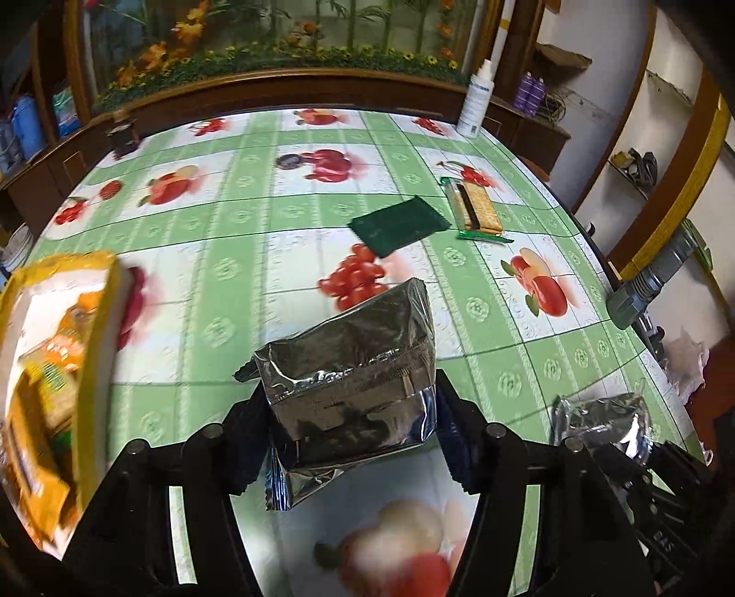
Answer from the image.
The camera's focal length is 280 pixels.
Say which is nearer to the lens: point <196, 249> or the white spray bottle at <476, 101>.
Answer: Pretty sure it's point <196, 249>.
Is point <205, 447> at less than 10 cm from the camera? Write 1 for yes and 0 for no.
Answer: 1
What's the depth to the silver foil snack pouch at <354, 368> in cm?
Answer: It's roughly 10.3 cm from the lens.
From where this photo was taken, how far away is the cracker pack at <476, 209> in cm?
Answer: It's 27.2 cm away.
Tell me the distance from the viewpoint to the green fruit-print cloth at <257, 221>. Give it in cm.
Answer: Approximately 25.3 cm.
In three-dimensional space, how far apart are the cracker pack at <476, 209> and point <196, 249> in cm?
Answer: The distance is about 28.2 cm.
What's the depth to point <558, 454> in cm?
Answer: I'd say 6.1 cm.
